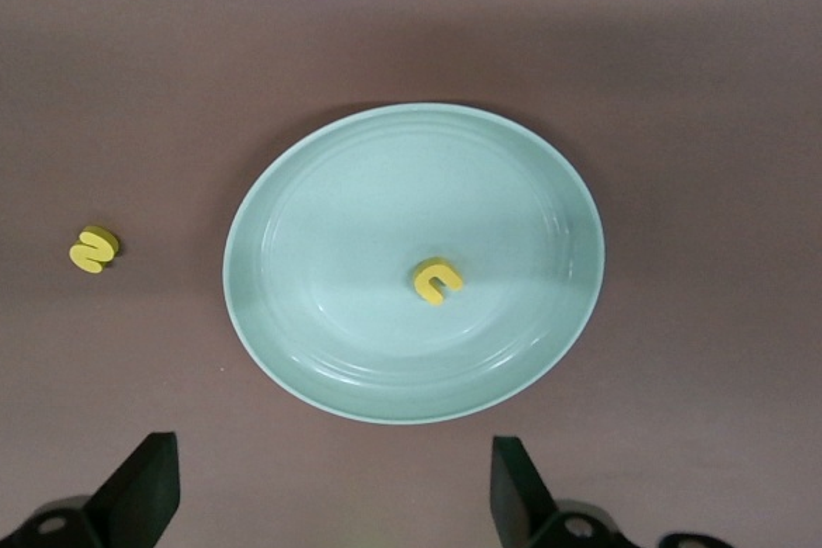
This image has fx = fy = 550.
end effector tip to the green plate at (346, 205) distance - 14.4 centimetres
